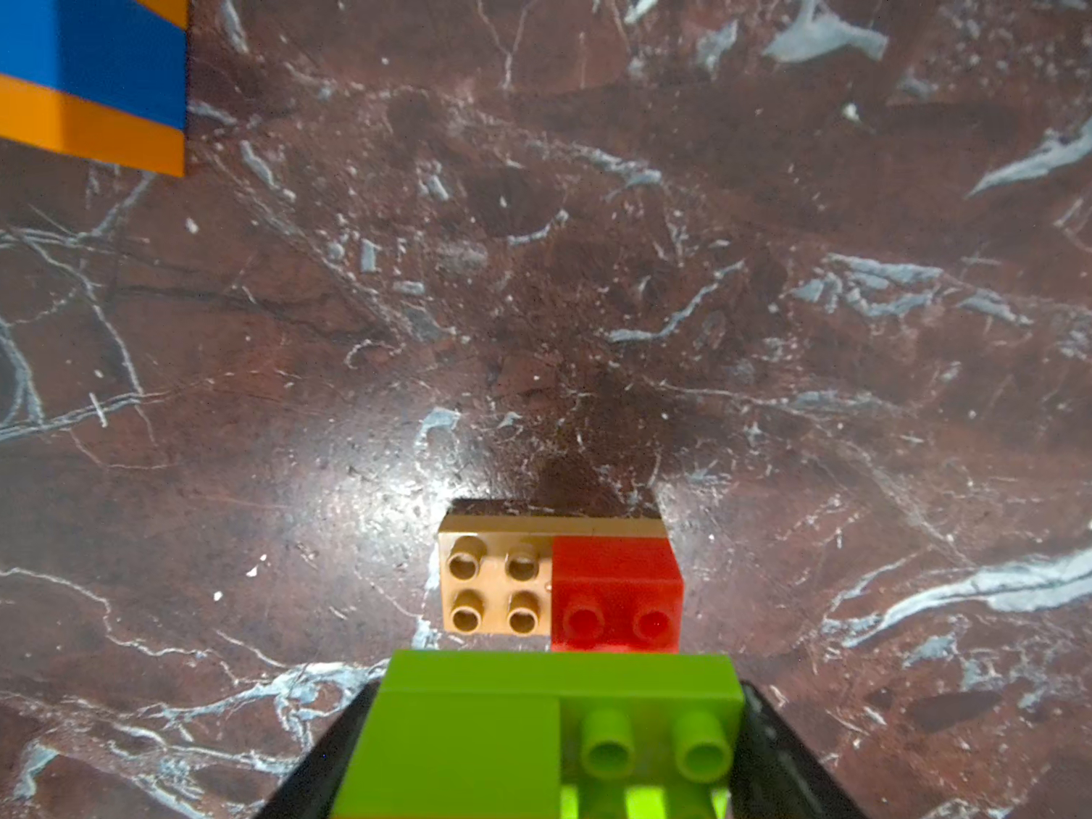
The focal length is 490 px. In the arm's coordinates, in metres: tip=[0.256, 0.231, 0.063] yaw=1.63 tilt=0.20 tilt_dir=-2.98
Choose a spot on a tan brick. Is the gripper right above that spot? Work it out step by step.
Tan brick: at (492, 588)
Spot straight below the gripper: (557, 706)
Gap right in the image ≈ -0.019 m
Gap up in the image ≈ -0.004 m
Image right, in the arm's axes = (cos(yaw), sin(yaw)) = (cos(1.63), sin(1.63)) = (-0.059, 0.998)
Image up, in the arm's axes = (-sin(yaw), cos(yaw)) = (-0.998, -0.059)
Move = gap right · image right + gap up · image up = -0.019 · (-0.059, 0.998) + (-0.004) · (-0.998, -0.059) = (0.005, -0.019) m
Goal = tip + move = (0.256, 0.231) + (0.005, -0.019) = (0.261, 0.212) m
Length of the move = √(0.005² + (-0.019)²) = 0.01965 m
Lined up (within 0.02 m)? 0.01965 < 0.02, so yes
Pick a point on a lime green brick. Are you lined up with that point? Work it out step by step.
Lime green brick: at (548, 738)
Spot straight below the gripper: (557, 706)
Gap right in the image ≈ -0.001 m
Gap up in the image ≈ 0.009 m (measured in the arm's xy plane; from this camera angle, the point appears below the landing spot)
Image right, in the arm's axes = (cos(yaw), sin(yaw)) = (cos(1.63), sin(1.63)) = (-0.059, 0.998)
Image up, in the arm's axes = (-sin(yaw), cos(yaw)) = (-0.998, -0.059)
Move = gap right · image right + gap up · image up = -0.001 · (-0.059, 0.998) + 0.009 · (-0.998, -0.059) = (-0.009, -0.002) m
Goal = tip + move = (0.256, 0.231) + (-0.009, -0.002) = (0.247, 0.229) m
Length of the move = √((-0.009)² + (-0.002)²) = 0.009 m
Lined up (within 0.02 m)? 0.009 < 0.02, so yes
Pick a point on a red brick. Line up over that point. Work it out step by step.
Red brick: at (615, 595)
Spot straight below the gripper: (557, 706)
Gap right in the image ≈ 0.013 m
Gap up in the image ≈ 0.007 m
Image right, in the arm's axes = (cos(yaw), sin(yaw)) = (cos(1.63), sin(1.63)) = (-0.059, 0.998)
Image up, in the arm's axes = (-sin(yaw), cos(yaw)) = (-0.998, -0.059)
Move = gap right · image right + gap up · image up = 0.013 · (-0.059, 0.998) + 0.007 · (-0.998, -0.059) = (-0.008, 0.013) m
Goal = tip + move = (0.256, 0.231) + (-0.008, 0.013) = (0.248, 0.244) m
Length of the move = √((-0.008)² + 0.013²) = 0.015 m
Lined up already (within 0.02 m)? 0.015 < 0.02, so yes
